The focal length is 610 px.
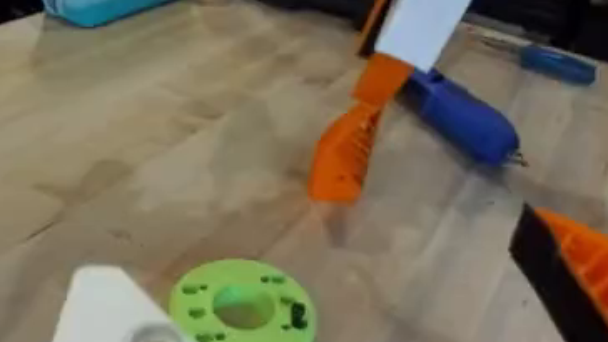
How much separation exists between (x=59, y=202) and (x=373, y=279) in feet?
0.764

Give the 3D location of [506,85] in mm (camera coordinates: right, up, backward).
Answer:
(236, 99, -752)

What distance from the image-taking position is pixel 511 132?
57.3 centimetres

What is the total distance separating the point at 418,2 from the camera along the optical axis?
343 mm

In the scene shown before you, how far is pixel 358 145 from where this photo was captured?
0.470m

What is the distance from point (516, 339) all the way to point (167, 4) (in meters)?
0.622

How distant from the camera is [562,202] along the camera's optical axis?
0.550 metres

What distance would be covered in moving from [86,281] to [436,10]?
10.84 inches

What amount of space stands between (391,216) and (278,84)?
233mm

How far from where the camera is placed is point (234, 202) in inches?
18.41

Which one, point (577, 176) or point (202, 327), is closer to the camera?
point (202, 327)

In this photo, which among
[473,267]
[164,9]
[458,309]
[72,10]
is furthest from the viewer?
[164,9]

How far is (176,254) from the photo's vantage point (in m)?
0.409

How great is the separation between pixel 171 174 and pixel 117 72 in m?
0.193

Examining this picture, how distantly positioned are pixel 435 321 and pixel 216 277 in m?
0.145

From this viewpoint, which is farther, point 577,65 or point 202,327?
point 577,65

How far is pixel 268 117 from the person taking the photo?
0.594 m

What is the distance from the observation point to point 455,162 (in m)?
0.578

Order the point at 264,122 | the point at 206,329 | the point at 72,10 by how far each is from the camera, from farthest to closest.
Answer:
the point at 72,10 > the point at 264,122 > the point at 206,329

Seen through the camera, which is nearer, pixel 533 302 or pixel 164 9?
pixel 533 302

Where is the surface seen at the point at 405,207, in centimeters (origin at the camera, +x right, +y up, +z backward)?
(8.0, -3.0, -50.3)

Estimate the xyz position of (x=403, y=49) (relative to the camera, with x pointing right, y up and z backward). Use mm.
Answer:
(56, 69, -358)

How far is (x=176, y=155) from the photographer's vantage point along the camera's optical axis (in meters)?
0.510
